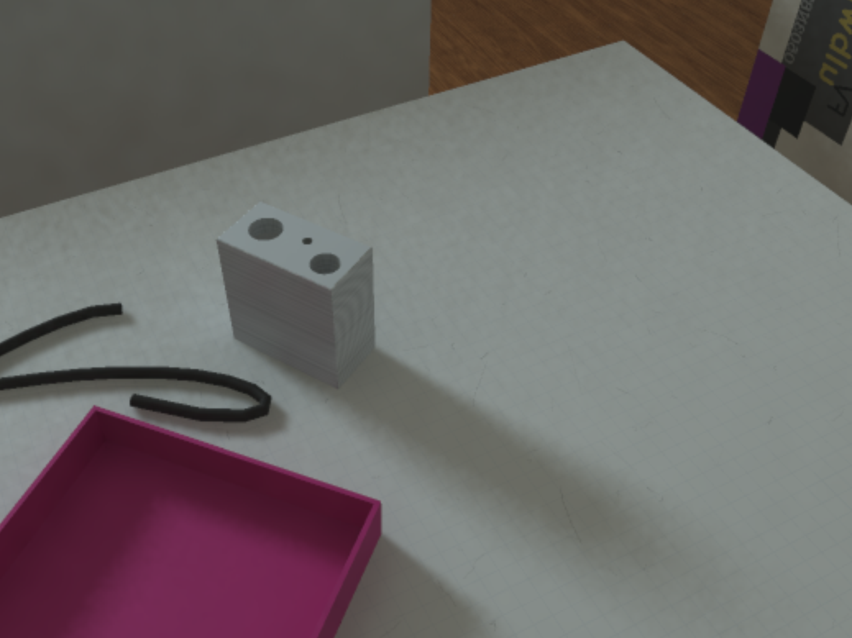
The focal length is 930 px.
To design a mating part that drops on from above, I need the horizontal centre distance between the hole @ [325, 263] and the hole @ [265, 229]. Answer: 3.9cm
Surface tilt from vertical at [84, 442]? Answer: 1°
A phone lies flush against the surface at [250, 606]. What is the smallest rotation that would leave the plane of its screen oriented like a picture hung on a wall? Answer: 90°
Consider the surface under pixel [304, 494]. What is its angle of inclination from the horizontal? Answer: 90°
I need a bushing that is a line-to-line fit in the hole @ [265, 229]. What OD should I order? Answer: 1.7cm
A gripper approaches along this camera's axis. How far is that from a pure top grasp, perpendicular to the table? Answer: 44°
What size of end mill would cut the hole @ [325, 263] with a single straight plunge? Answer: 1.5cm
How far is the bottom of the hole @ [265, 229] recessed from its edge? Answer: 0.9cm
